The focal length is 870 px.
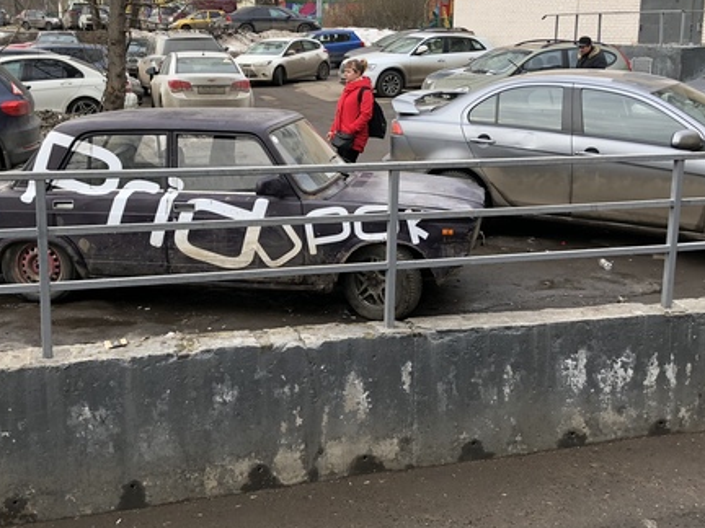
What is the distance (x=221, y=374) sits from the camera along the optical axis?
4.00m

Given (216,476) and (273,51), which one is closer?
(216,476)

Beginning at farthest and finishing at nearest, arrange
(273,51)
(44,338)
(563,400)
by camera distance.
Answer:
(273,51) > (563,400) > (44,338)

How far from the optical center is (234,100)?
15.3 metres

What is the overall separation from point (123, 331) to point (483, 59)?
12298 mm

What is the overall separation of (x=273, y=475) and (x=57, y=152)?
116 inches

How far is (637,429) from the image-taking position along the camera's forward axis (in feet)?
15.3

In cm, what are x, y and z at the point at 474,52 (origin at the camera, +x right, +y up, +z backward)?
(296, 516, -2119)

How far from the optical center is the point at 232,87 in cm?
1526

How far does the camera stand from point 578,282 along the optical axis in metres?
6.46

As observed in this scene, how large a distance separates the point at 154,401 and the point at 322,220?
1.17m

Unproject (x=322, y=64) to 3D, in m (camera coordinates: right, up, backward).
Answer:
(-0.92, 6.10, -26.34)

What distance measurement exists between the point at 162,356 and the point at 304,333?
0.69 m

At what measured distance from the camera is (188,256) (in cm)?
561

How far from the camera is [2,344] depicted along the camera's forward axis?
5.17 m

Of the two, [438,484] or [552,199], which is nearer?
[438,484]

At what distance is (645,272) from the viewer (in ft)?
22.1

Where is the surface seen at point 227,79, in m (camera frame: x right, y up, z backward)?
(-2.21, 3.28, -15.26)

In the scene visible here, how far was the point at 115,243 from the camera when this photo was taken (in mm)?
5682

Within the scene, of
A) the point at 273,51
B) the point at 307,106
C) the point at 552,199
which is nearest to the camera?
the point at 552,199

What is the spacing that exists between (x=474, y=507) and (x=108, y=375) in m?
1.74

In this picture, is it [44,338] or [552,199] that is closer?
[44,338]

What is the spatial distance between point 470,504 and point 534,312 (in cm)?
109
